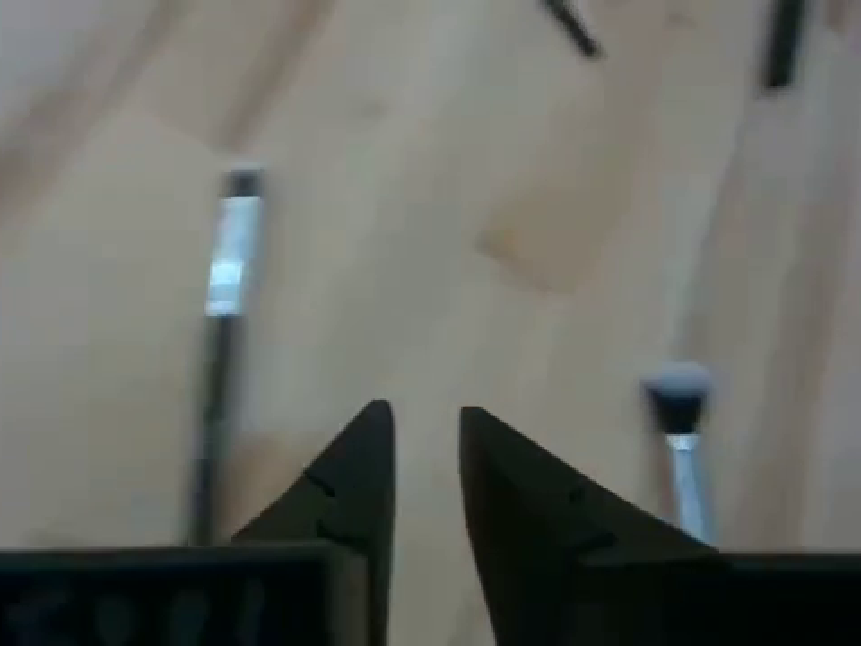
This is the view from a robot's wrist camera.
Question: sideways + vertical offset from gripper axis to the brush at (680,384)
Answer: Right: 4.2 in, then down: 1.7 in

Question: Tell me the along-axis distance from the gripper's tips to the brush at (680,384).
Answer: ~4.3 in

